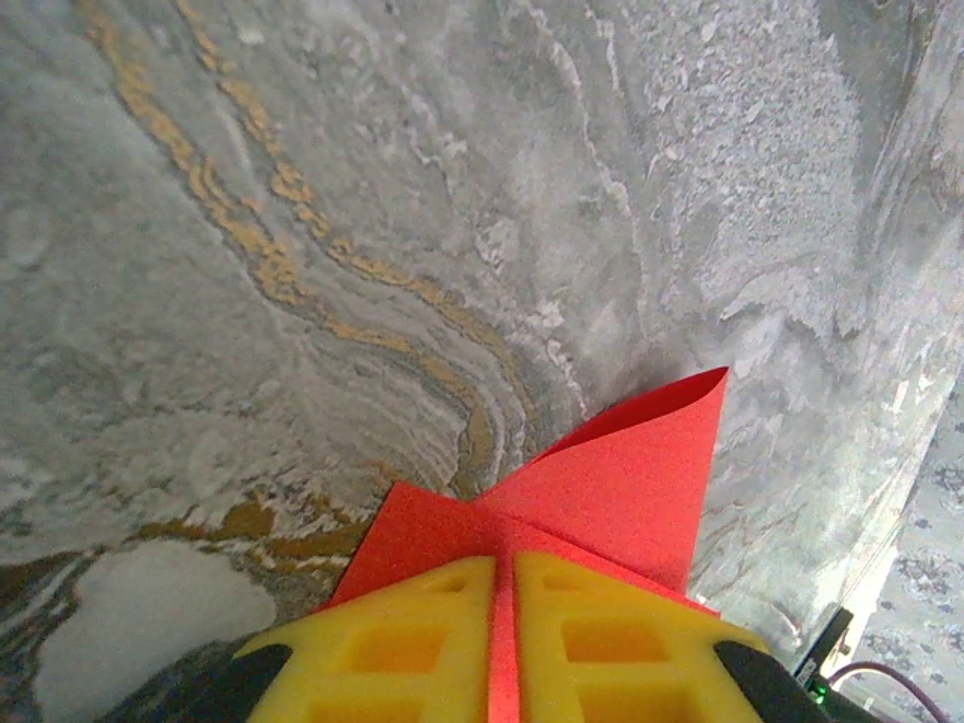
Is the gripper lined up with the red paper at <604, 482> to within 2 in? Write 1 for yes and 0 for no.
1

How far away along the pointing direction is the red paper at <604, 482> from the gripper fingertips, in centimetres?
Approx. 1.8 cm.

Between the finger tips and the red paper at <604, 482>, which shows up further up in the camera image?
The red paper at <604, 482>.

